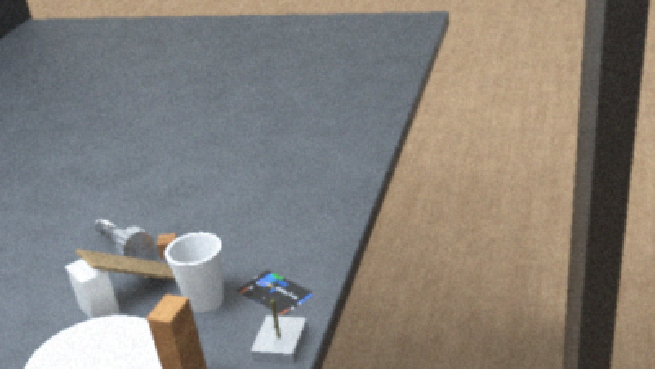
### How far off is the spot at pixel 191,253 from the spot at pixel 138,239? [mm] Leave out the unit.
114

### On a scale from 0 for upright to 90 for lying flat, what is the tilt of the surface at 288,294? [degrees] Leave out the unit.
90

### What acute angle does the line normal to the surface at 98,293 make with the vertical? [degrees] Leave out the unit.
90

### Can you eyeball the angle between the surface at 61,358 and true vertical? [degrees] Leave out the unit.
66

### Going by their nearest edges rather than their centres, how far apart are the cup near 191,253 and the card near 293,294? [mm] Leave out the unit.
17

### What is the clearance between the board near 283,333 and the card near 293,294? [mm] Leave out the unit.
21

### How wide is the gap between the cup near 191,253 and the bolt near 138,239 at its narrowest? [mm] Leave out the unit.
106

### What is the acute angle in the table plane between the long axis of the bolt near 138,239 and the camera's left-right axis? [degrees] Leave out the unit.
46

